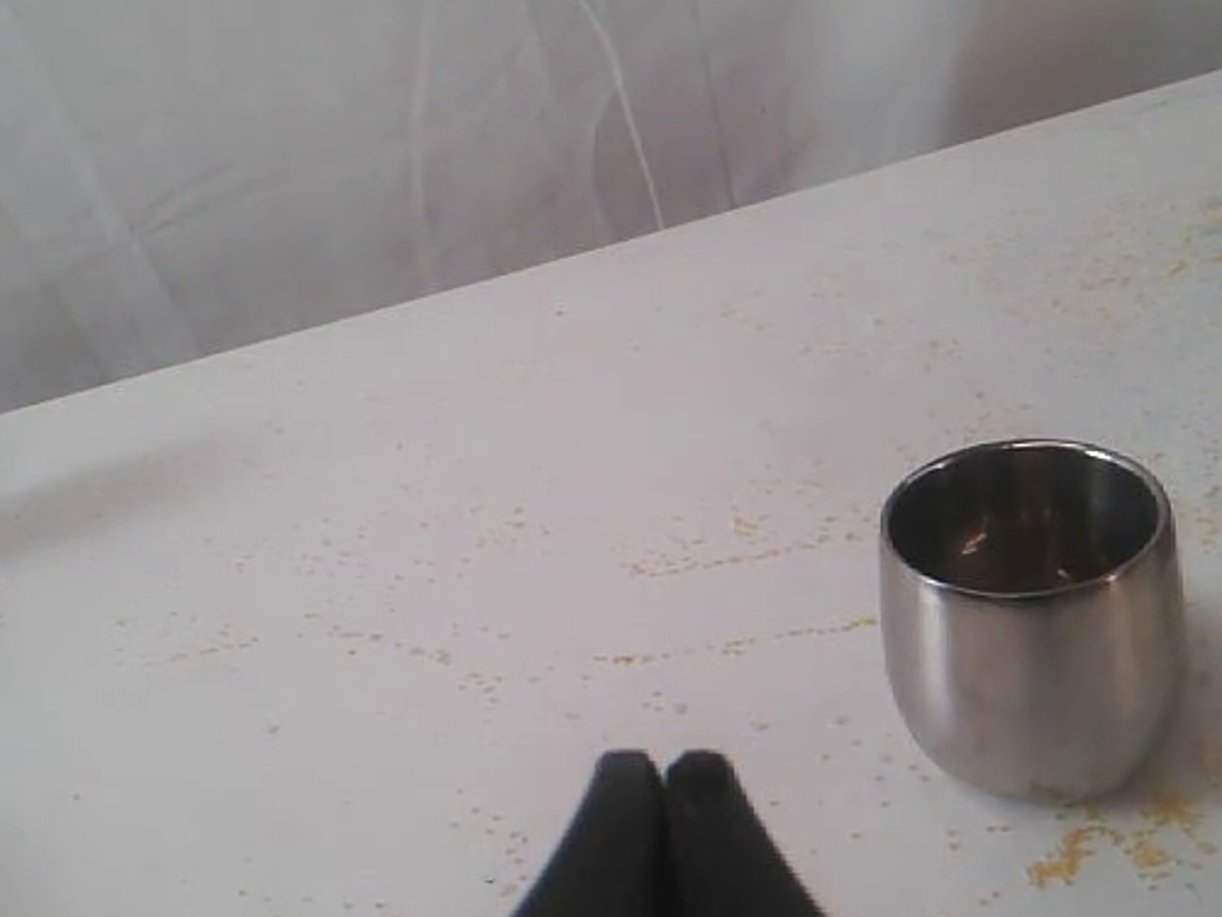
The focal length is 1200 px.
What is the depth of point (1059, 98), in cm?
77.4
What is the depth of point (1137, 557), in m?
0.271
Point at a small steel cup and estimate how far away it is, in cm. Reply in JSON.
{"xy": [1030, 567], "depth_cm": 32.5}
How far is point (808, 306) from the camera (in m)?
0.587
